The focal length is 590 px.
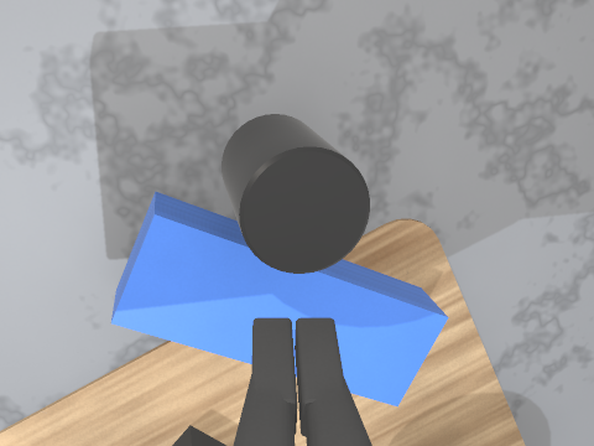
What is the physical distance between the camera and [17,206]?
168 mm

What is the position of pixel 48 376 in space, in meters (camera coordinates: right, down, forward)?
(-0.081, 0.050, 0.188)

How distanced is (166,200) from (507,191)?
0.11 meters

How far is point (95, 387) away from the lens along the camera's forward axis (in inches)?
7.55

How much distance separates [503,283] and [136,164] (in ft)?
0.43

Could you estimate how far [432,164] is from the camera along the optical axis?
19.2cm

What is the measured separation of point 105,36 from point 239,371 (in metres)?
0.11

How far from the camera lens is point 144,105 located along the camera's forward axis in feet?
0.55

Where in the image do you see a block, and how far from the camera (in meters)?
(230, 288), 0.167 meters

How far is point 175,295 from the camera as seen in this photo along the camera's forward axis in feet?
0.54

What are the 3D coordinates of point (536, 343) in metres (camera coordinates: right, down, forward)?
(0.089, 0.045, 0.226)

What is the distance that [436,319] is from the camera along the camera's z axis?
7.28 inches

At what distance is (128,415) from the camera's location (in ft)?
0.65

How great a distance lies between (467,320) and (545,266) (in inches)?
1.32

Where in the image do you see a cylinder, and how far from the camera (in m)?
(293, 195), 0.137 m

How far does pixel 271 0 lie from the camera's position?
0.538 ft
